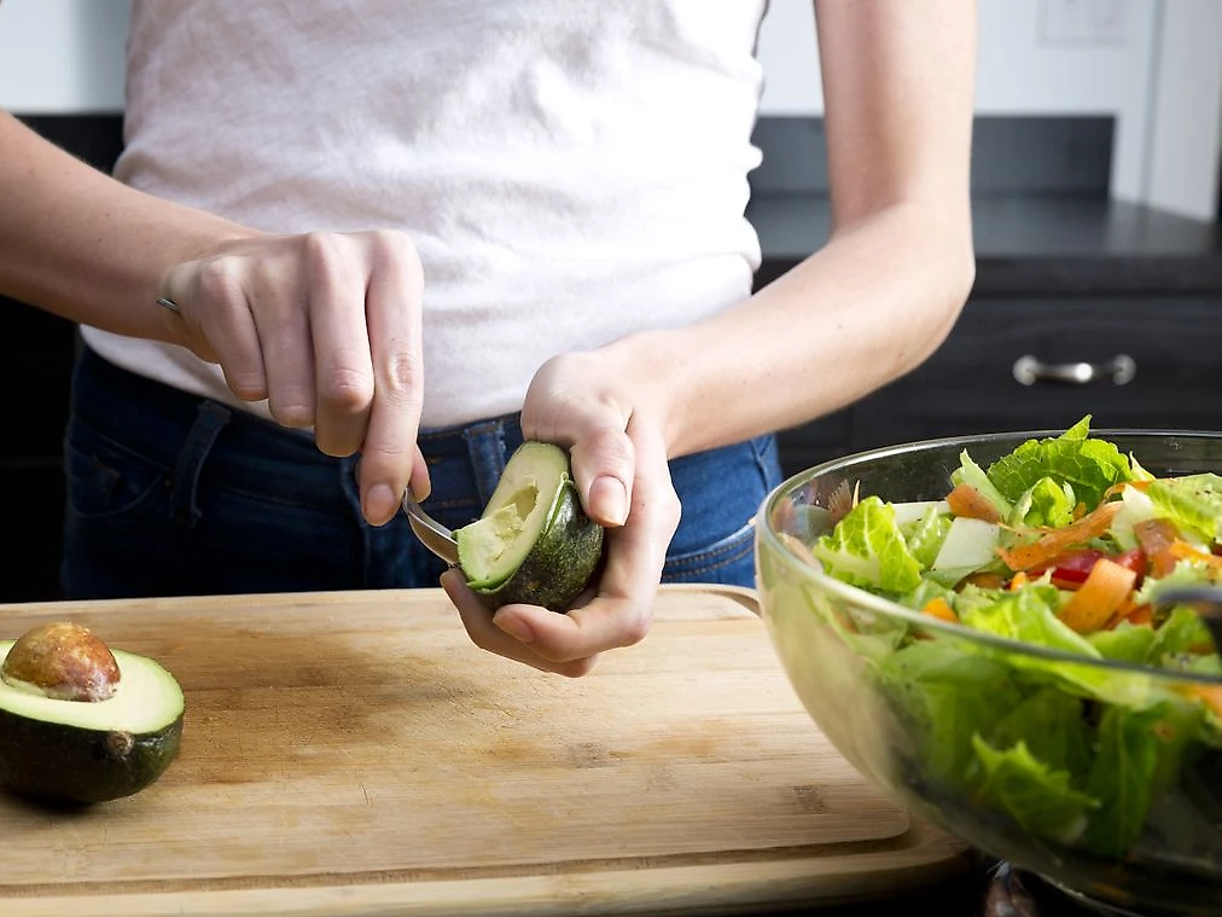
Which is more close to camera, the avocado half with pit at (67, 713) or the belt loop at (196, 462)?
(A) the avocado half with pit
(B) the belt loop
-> A
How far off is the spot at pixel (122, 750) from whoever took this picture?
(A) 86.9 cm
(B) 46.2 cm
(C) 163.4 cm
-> A
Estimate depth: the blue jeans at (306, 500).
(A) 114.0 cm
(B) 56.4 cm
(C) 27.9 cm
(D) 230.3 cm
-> A
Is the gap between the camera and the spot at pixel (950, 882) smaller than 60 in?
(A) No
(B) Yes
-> B
